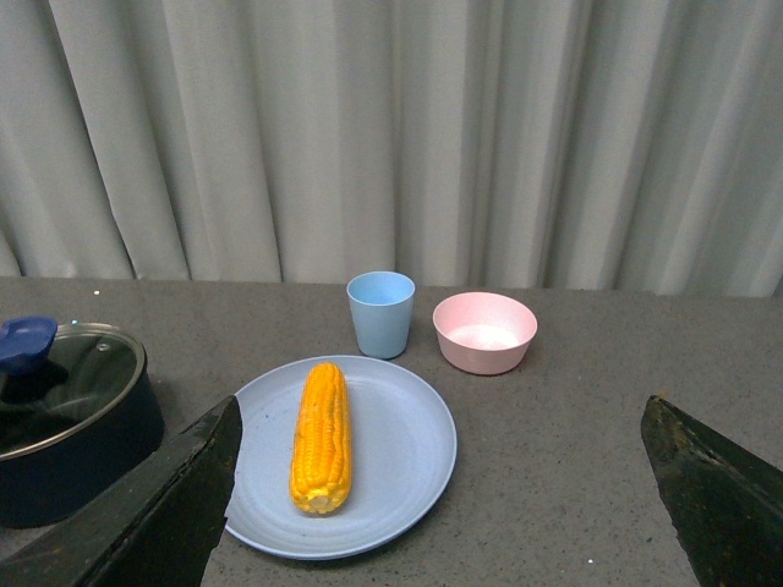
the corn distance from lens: 41 centimeters.
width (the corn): 5 centimeters.
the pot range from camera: 37 centimeters.
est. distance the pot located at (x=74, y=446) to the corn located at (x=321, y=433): 19 centimeters.
